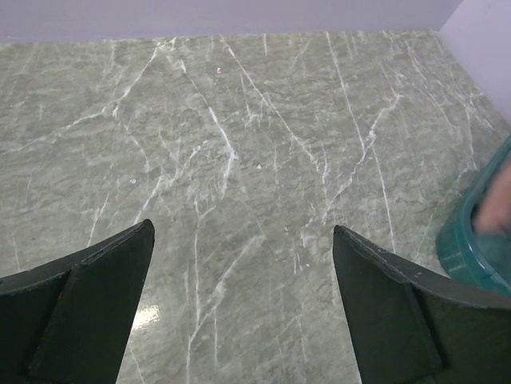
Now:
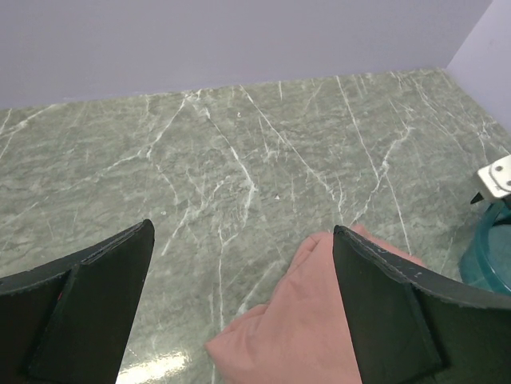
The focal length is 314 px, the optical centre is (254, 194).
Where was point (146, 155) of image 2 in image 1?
[112, 113]
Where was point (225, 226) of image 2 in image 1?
[202, 198]
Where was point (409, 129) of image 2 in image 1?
[398, 96]
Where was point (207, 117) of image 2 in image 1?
[183, 71]
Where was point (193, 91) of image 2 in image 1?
[167, 39]
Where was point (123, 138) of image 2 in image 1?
[84, 92]
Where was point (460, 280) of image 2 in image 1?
[436, 258]
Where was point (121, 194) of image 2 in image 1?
[84, 157]
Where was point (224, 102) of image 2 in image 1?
[202, 54]
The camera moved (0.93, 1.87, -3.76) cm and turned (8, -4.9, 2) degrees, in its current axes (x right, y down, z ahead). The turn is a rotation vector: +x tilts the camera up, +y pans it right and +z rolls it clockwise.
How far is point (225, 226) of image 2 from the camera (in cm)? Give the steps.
In image 1: (202, 198)
Lens distortion: small
With the camera's turn undone = (202, 198) rotated by (-8, 4.9, -2) degrees = (230, 243)
Parallax in y = 243 - 226 = 17 px
Pixels from centre = 243 - 194 = 49 px
Depth = (focal length * move down - pixels from centre * move ahead) / parallax = (314 * 1.87 - 49 * (-3.76)) / 17 = (587.18 - (-184.24)) / 17 = 771.42 / 17 = 45.4 cm
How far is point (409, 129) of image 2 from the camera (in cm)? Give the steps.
In image 1: (398, 96)
Lens distortion: small
With the camera's turn undone = (398, 96) rotated by (-8, 4.9, -2) degrees = (423, 134)
Parallax in x = 423 - 409 = 14 px
Pixels from centre = 423 - 254 = 169 px
Depth = (focal length * move right - pixels from centre * move ahead) / parallax = (314 * 0.93 - 169 * (-3.76)) / 14 = (292.02 - (-635.44)) / 14 = 927.46 / 14 = 66.2 cm
